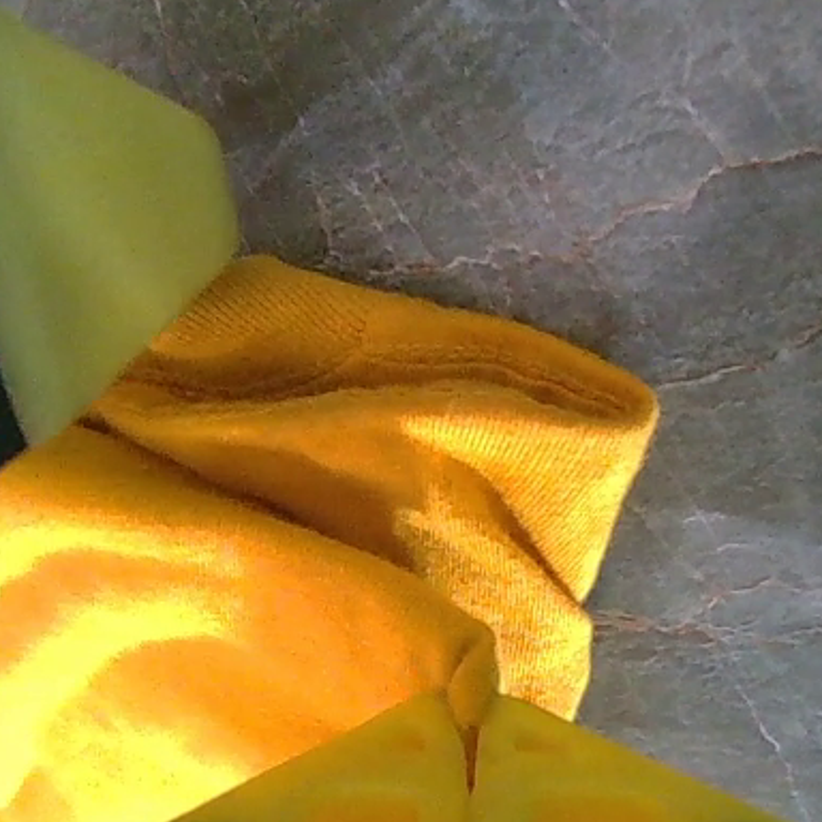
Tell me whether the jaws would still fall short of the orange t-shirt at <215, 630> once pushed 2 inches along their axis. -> nope
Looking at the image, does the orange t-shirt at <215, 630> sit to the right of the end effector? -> nope
